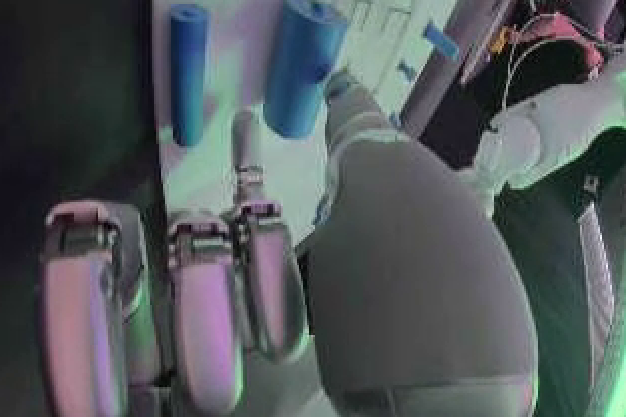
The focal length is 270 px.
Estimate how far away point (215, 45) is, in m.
0.113
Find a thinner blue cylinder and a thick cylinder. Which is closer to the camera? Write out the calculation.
Thinner blue cylinder: at (187, 71), depth ≈ 9.9 cm
Thick cylinder: at (303, 65), depth ≈ 12.5 cm
Depths: 9.9 < 12.5
Closer to the camera: thinner blue cylinder
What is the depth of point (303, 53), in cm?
12.1
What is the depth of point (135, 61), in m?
0.091
